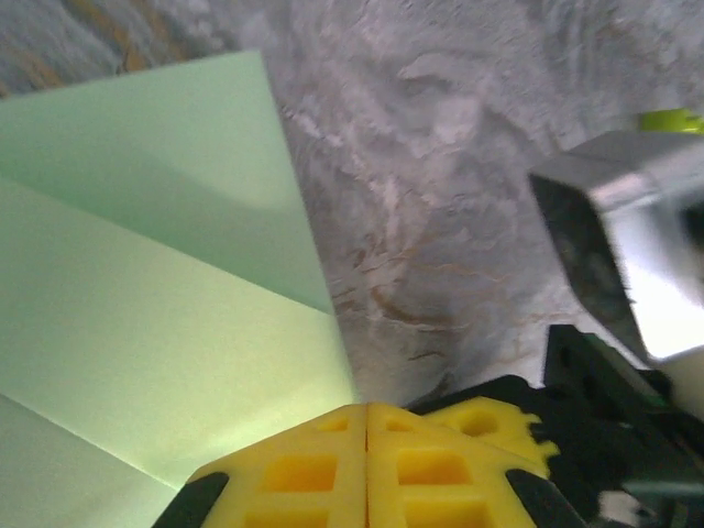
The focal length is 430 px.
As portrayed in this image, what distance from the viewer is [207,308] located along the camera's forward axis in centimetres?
9.4

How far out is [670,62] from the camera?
0.795 feet

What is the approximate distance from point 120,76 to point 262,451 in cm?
7.1

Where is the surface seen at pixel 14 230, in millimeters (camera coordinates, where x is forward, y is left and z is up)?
(71, 57, 6)

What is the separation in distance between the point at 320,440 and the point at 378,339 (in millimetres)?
56

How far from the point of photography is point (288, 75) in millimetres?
98

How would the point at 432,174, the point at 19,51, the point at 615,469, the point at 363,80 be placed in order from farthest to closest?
1. the point at 432,174
2. the point at 363,80
3. the point at 615,469
4. the point at 19,51

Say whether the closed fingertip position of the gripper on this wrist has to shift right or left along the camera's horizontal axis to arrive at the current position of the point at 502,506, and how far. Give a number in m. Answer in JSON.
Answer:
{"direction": "right", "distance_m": 0.017}

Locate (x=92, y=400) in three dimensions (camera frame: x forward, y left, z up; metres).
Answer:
(0.082, 0.051, -0.026)

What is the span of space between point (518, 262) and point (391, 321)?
0.070 m

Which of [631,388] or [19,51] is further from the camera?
[631,388]

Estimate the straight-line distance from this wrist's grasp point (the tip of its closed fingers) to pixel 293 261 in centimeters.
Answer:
4.2

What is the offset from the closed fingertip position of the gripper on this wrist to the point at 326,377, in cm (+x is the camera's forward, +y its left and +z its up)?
(2.4, 1.0, 0.4)

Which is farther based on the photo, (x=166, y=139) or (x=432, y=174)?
(x=432, y=174)

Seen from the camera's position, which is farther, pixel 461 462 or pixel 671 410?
pixel 671 410

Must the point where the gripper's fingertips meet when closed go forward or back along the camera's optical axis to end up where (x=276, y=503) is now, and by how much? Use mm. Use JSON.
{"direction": "back", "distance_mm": 35}

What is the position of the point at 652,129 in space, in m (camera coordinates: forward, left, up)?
(0.223, -0.155, 0.071)

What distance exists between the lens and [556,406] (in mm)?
115

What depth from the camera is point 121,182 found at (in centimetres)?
8.0

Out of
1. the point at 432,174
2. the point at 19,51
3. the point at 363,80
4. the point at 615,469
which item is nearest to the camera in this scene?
the point at 19,51

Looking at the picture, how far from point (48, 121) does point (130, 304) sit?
0.035 metres

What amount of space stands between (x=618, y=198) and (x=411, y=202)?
62 mm

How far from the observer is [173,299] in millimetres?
89

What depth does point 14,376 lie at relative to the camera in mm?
74

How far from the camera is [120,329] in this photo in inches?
3.28

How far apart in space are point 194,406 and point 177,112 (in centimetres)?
6.2

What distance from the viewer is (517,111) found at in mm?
156
